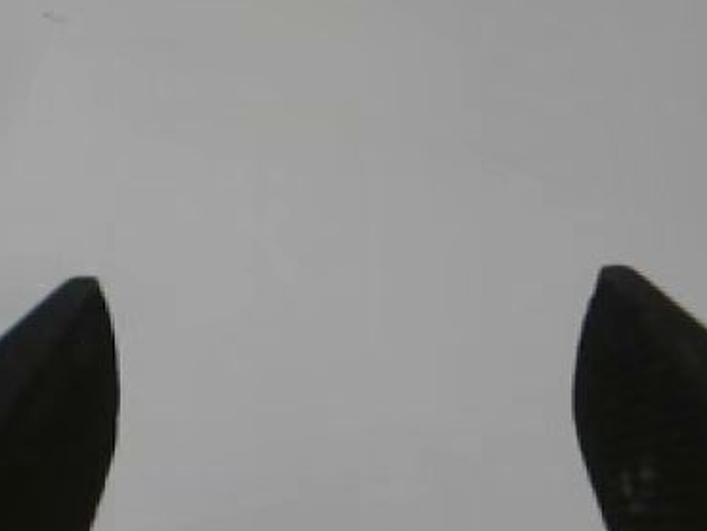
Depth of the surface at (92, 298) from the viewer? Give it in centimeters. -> ~11.2 centimeters
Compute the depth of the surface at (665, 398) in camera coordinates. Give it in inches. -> ~3.8 inches
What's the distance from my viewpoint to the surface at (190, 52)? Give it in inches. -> ~17.5 inches
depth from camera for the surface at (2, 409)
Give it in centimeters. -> ~8.8 centimeters
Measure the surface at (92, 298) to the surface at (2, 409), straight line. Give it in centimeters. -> ~2.6 centimeters
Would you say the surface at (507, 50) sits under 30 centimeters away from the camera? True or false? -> false
